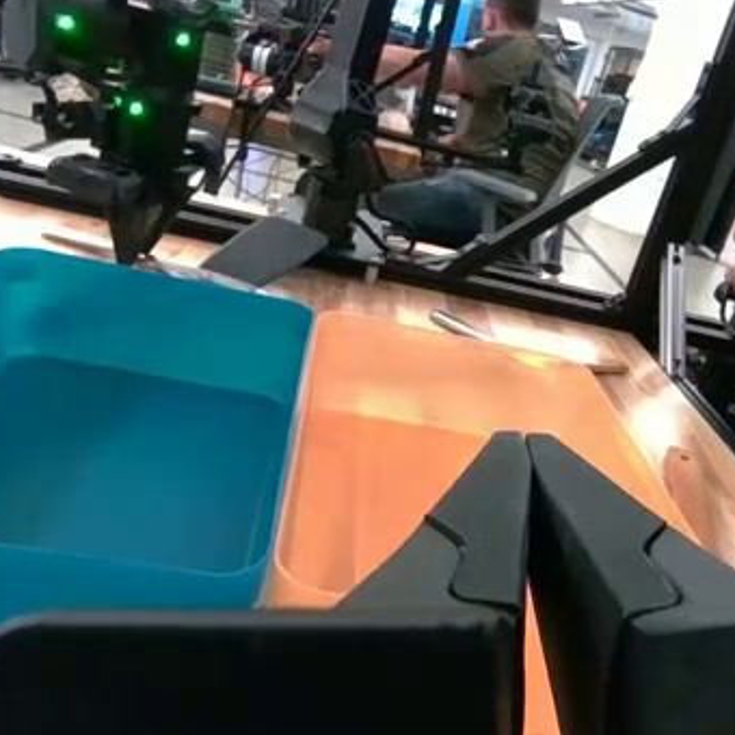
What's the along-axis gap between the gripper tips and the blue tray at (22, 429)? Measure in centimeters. 24.8 centimeters
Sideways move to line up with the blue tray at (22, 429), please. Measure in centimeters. left by 25.3 centimeters
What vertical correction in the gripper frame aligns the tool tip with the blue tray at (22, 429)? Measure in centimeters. down by 11.3 centimeters
